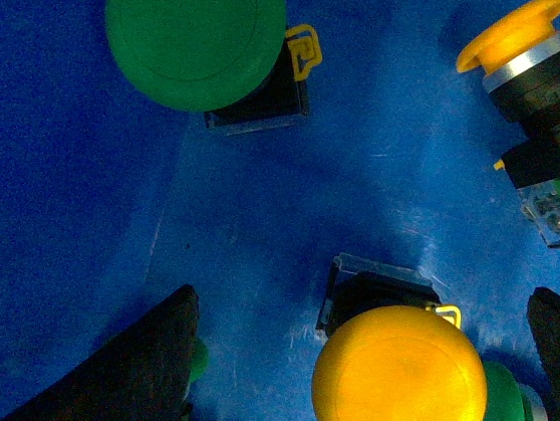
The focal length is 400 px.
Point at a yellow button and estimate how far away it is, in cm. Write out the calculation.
Pixel: (398, 384)
Opposite edges: (313, 375), (484, 375)
Size in pixels = 484 - 313 = 171 px
Physical size ≈ 3.6 cm
Depth = focal length × physical size / size in pixels = 400 × 3.6 / 171 = 8.4 cm
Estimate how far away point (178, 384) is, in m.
0.090
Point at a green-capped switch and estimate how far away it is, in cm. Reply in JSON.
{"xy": [196, 33], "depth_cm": 8.6}
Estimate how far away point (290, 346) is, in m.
0.155
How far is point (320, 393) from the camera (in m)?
0.086
